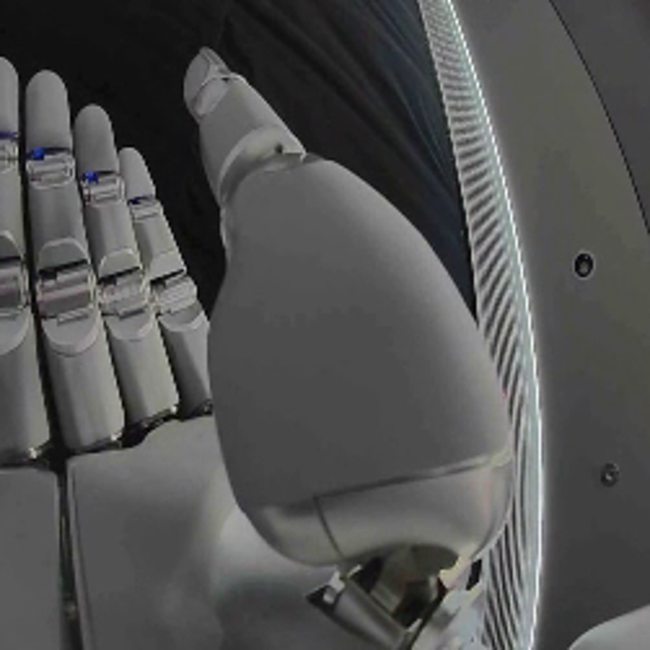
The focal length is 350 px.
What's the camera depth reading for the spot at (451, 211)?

The spot at (451, 211) sits 1.72 metres from the camera.

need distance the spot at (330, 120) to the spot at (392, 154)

The estimated distance from the spot at (392, 154) to the spot at (330, 120) is 0.38 metres.

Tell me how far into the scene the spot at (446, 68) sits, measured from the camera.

The z-distance from the camera to the spot at (446, 68) is 1.94 metres.

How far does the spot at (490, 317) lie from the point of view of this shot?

The distance between the camera and the spot at (490, 317) comes out to 1.64 metres.

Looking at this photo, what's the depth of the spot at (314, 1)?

Looking through the camera, the spot at (314, 1) is about 1.02 metres away.

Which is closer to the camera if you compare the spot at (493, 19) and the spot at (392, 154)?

Looking at the spot at (493, 19) and the spot at (392, 154), what sits nearer the lens is the spot at (392, 154).

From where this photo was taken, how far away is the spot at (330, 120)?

The camera is separated from the spot at (330, 120) by 0.99 metres.

